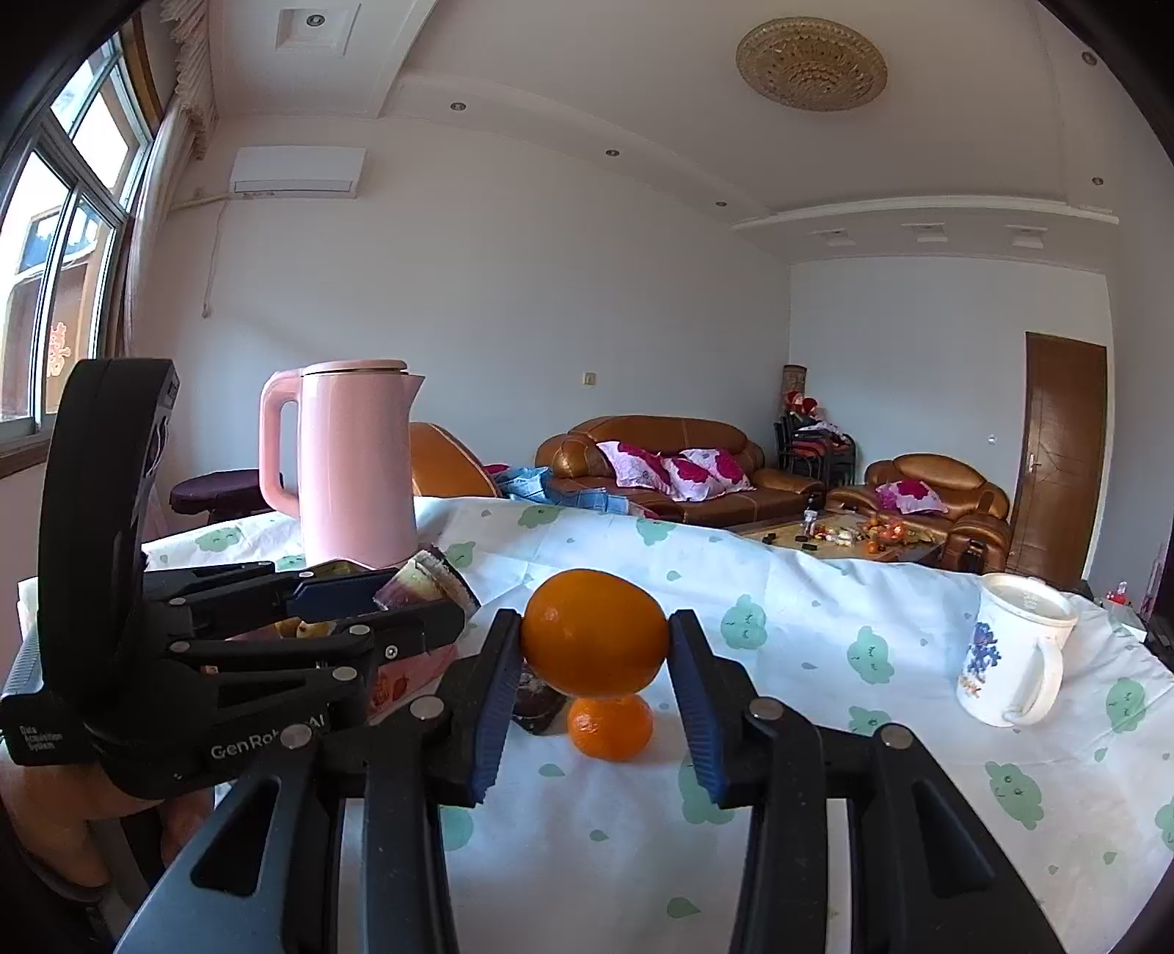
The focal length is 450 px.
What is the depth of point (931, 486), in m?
2.850
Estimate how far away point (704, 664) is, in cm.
9.3
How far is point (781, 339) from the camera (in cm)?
425.4
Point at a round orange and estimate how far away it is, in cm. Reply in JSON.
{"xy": [593, 630], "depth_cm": 10.7}
